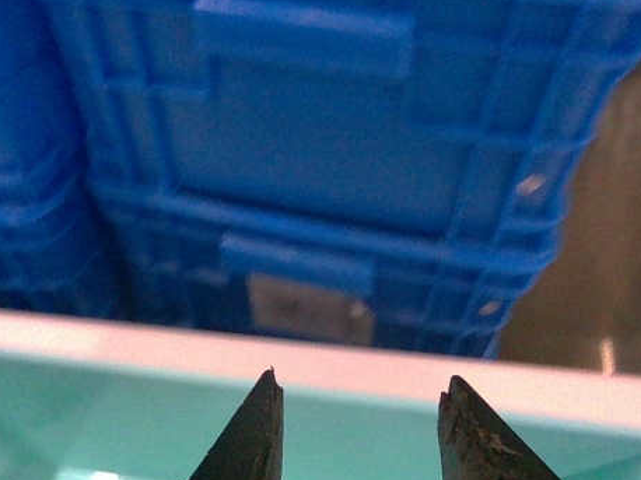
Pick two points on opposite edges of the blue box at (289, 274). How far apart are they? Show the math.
True size: about 29.0 cm
Edges: (121, 253), (514, 302)
Size in the image = sqrt((514 - 121)^2 + (302 - 253)^2) = 396 px
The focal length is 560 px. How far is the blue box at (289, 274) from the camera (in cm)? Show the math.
Distance from the camera = focal length * true size / size in the image = 560 * 29.0 / 396 = 41.0 cm
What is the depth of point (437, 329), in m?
0.408
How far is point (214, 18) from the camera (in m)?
0.265
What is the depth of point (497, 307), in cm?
38.3
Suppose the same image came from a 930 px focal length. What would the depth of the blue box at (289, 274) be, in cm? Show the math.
Distance from the camera = focal length * true size / size in the image = 930 * 29.0 / 396 = 68.1 cm
